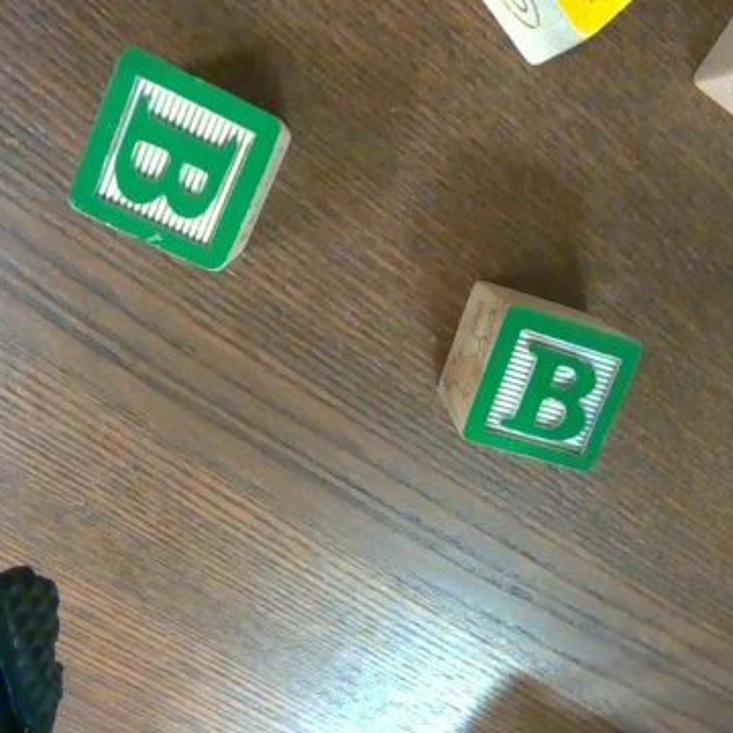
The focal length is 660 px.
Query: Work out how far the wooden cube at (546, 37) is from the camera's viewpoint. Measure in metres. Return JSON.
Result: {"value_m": 0.129}
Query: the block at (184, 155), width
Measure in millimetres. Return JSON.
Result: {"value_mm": 32}
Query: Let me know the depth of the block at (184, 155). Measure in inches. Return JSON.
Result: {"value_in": 4.6}
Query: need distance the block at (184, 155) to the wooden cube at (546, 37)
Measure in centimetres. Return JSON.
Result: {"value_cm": 7.3}
